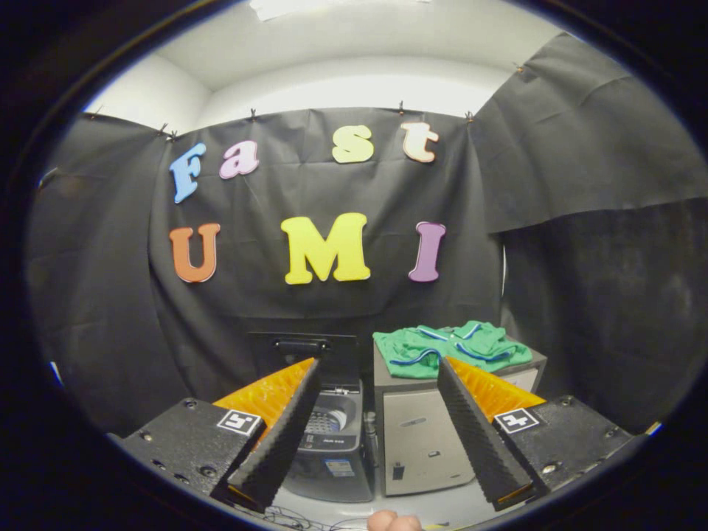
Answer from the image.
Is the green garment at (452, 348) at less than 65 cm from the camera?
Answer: Yep
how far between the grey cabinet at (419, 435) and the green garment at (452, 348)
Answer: Going straight from the grey cabinet at (419, 435) to the green garment at (452, 348) covers 27.1 cm.
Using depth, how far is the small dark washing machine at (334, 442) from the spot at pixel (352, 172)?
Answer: The distance from the small dark washing machine at (334, 442) to the spot at pixel (352, 172) is 110.4 cm.
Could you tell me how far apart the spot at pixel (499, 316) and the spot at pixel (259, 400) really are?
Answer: From the spot at pixel (499, 316) to the spot at pixel (259, 400) it is 114.2 cm.
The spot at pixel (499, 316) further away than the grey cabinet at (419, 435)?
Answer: Yep
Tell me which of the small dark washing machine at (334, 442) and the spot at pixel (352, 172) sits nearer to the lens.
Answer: Comparing the small dark washing machine at (334, 442) and the spot at pixel (352, 172), the smaller distance from the camera belongs to the small dark washing machine at (334, 442).
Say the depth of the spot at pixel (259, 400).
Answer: The camera sees the spot at pixel (259, 400) at a depth of 8.9 cm.
